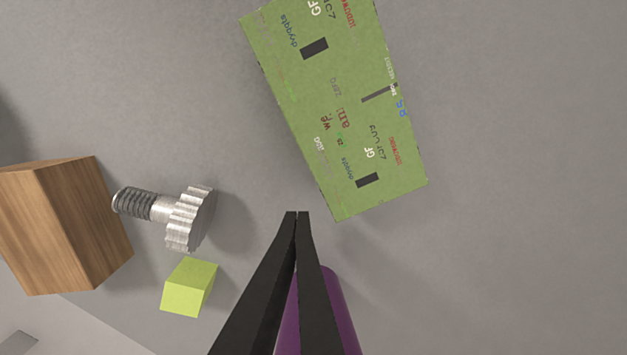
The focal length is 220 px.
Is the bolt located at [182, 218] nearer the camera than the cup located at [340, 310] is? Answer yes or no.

Yes.

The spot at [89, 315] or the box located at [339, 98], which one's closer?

box located at [339, 98]

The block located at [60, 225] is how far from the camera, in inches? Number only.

5.5

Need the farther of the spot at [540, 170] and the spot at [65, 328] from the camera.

spot at [65, 328]

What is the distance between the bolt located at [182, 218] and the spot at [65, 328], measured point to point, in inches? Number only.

76.2

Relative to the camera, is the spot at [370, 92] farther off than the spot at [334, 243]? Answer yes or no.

No.

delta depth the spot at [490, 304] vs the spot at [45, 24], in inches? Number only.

3.5

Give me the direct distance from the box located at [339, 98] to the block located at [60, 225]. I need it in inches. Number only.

7.4

